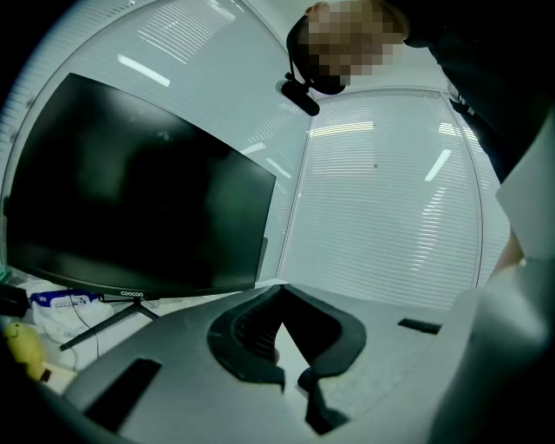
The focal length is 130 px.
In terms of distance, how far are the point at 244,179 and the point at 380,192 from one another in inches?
27.99

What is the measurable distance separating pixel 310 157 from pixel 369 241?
695 millimetres

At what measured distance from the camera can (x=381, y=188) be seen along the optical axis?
60.5 centimetres

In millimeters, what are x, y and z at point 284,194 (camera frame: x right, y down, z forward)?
(46, -164, 789)

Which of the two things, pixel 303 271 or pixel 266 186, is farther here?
pixel 303 271

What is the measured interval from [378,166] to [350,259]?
1.852 ft

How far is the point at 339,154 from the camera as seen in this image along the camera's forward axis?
77.2 cm

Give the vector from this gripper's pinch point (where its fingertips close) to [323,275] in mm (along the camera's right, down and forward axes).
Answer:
(261, 259, 592)

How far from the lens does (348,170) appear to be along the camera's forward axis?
0.726 m

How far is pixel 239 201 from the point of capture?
32.3 centimetres

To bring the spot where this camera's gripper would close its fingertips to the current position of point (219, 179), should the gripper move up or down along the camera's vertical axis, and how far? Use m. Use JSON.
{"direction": "up", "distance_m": 0.150}

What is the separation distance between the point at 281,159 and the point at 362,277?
789 mm

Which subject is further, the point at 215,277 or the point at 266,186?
the point at 266,186

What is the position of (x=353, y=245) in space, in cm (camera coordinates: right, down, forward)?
(41.3, 13.3, 64.6)

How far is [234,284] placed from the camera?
325 mm

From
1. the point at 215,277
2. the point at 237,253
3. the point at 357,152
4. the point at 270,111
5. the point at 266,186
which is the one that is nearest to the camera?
the point at 215,277

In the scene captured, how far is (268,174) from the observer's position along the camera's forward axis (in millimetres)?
392

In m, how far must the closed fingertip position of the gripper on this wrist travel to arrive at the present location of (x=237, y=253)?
0.247

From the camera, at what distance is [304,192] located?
87.1 centimetres

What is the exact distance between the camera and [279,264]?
835mm

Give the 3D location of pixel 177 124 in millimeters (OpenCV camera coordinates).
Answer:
(-200, -195, 187)

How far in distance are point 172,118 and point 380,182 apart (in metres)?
0.900

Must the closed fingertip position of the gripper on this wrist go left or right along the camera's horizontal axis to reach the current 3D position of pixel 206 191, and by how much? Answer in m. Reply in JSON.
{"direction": "left", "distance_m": 0.158}

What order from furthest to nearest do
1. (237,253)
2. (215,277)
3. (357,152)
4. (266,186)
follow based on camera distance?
(357,152), (266,186), (237,253), (215,277)

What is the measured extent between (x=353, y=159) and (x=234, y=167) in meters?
0.762

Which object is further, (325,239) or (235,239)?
(325,239)

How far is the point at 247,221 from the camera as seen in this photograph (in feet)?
1.138
